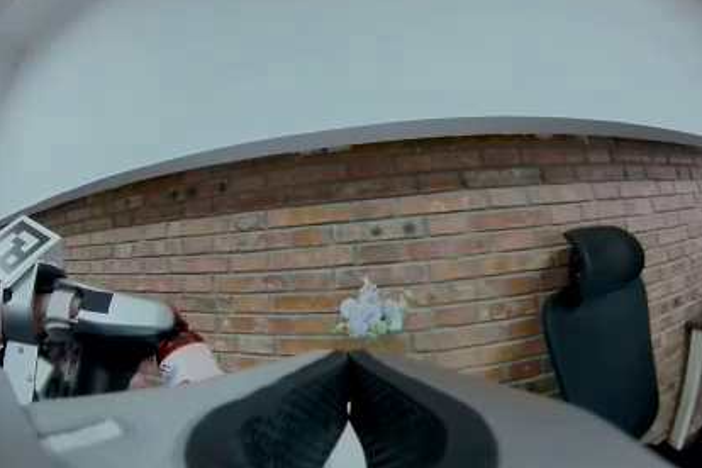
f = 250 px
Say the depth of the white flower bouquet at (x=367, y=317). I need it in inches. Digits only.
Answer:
19.3
